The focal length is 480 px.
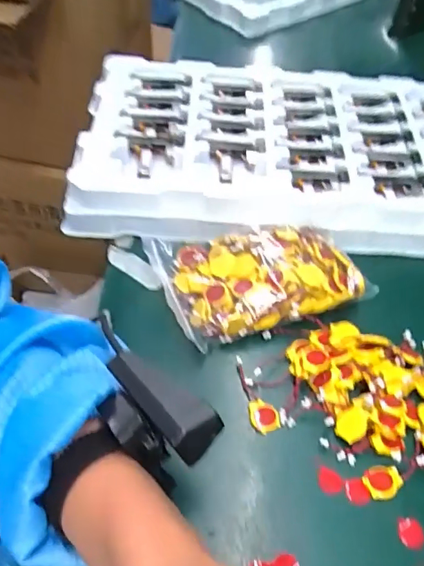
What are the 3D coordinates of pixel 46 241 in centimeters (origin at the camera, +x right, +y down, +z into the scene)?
(-32.2, -7.3, 98.2)

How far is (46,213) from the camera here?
916 millimetres

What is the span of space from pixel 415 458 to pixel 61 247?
834 mm

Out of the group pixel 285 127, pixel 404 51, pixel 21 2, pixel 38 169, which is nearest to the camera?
pixel 285 127

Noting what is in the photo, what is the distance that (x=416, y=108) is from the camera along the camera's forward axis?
54.2 cm

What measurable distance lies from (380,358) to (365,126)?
10.76 inches

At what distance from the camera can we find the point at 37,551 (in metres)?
0.227

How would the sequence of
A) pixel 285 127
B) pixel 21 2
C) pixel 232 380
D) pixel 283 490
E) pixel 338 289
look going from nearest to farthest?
pixel 283 490 → pixel 232 380 → pixel 338 289 → pixel 285 127 → pixel 21 2

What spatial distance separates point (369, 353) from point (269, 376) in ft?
0.253

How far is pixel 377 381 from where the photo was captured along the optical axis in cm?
31.9

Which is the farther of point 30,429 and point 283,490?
point 283,490

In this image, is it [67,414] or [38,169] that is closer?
[67,414]

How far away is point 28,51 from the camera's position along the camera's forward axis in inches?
29.20

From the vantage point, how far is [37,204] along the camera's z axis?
2.954 feet

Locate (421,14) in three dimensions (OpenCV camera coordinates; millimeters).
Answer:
(287, -357, 713)

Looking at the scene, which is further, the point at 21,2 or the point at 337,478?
the point at 21,2

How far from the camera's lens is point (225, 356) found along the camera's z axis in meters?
0.360

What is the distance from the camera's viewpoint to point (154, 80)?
22.26 inches

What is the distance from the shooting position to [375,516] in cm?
27.8

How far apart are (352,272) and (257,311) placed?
0.289 ft

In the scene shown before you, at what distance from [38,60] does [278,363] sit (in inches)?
23.91

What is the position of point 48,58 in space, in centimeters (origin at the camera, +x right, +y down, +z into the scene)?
(-22.6, -30.3, 74.5)

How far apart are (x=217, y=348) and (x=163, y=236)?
0.133 meters
